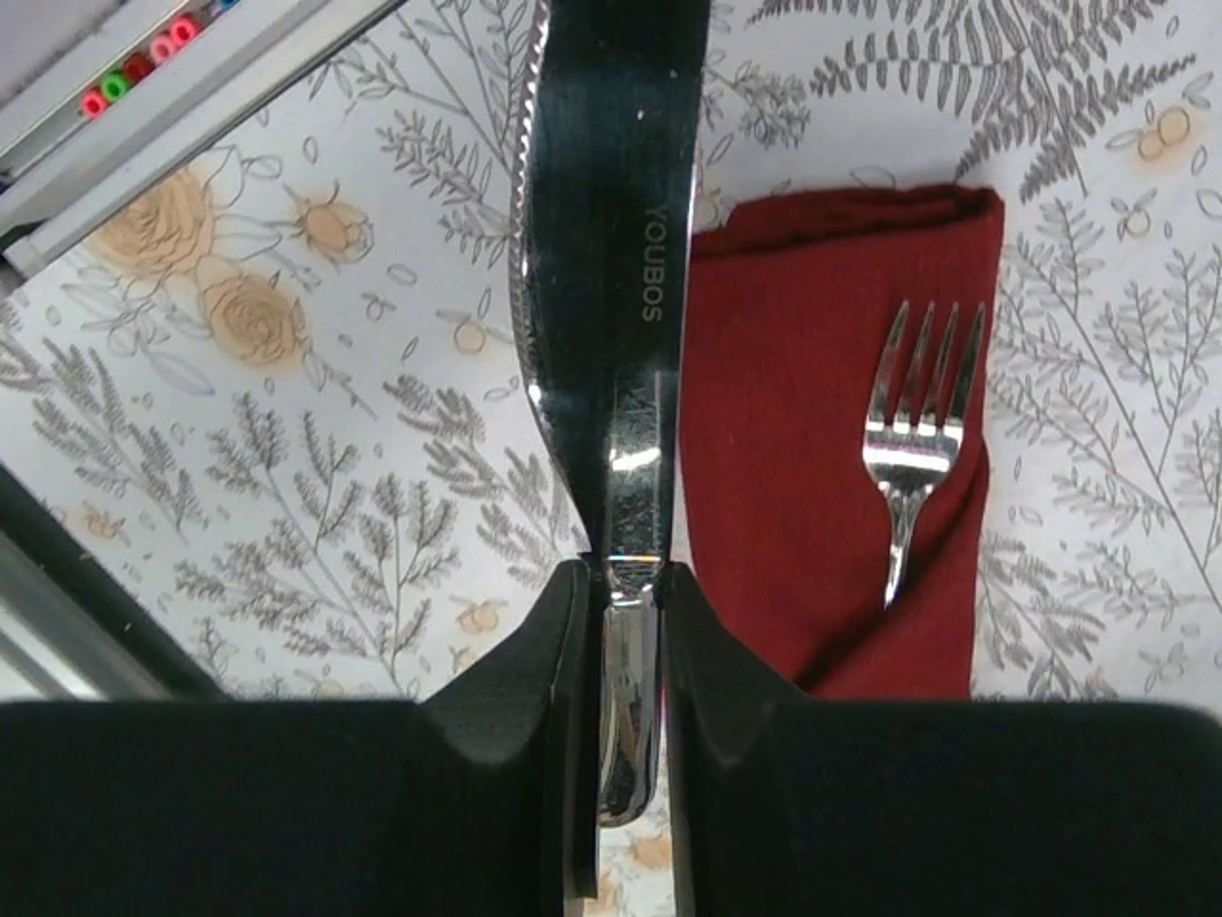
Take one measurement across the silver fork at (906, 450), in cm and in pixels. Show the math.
Actual size ≈ 2.6 cm
Edges: (863, 441), (955, 460)
Size in pixels = sqrt((955 - 863)^2 + (460 - 441)^2) = 94 px
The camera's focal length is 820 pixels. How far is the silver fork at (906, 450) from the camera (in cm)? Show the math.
Distance = focal length * actual size / size in pixels = 820 * 2.6 / 94 = 22.7 cm
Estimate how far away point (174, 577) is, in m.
0.280
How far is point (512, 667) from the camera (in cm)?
9.2
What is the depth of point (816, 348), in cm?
21.7
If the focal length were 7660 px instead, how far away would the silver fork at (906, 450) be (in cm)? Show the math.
Distance = focal length * actual size / size in pixels = 7660 * 2.6 / 94 = 211.9 cm
